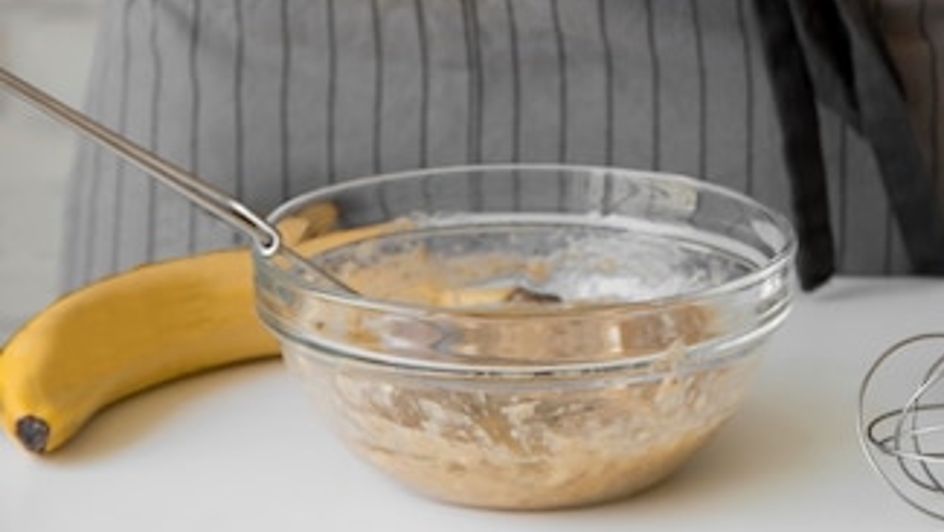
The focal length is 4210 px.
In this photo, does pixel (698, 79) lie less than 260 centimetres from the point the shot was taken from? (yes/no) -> Yes.
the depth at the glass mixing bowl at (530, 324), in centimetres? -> Roughly 156.1 centimetres.
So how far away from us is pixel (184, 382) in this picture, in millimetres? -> Roughly 1695 millimetres.
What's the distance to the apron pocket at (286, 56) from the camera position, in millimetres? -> Roughly 1989 millimetres.
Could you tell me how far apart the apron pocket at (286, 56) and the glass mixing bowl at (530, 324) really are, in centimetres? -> Roughly 45.3 centimetres.
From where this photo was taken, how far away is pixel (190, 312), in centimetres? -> Roughly 168.8 centimetres.
